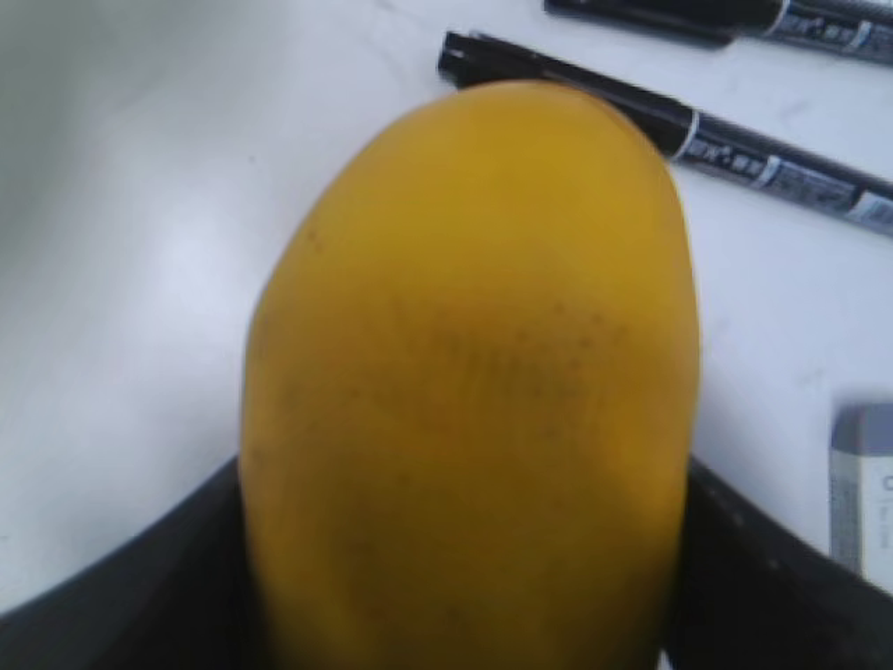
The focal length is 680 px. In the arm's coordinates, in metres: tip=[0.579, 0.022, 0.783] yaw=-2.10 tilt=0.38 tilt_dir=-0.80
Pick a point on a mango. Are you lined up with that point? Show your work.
Mango: pixel (476, 376)
Going straight down, the gripper lands at: (458, 491)
Error right in the picture ≈ -0.004 m
Error up in the picture ≈ 0.024 m
Picture right, in the arm's axes = (cos(yaw), sin(yaw)) = (cos(-2.10), sin(-2.10)) = (-0.505, -0.863)
Picture up, in the arm's axes = (-sin(yaw), cos(yaw)) = (0.863, -0.505)
Move = error right * picture right + error up * picture up = -0.004 * (-0.505, -0.863) + 0.024 * (0.863, -0.505) = (0.023, -0.009) m
New position = tip + move = (0.579, 0.022) + (0.023, -0.009) = (0.602, 0.013) m
Distance to move = sqrt(0.023^2 + (-0.009)^2) = 0.025 m
Lined up (within 0.02 m)? 0.025 >= 0.02, so no
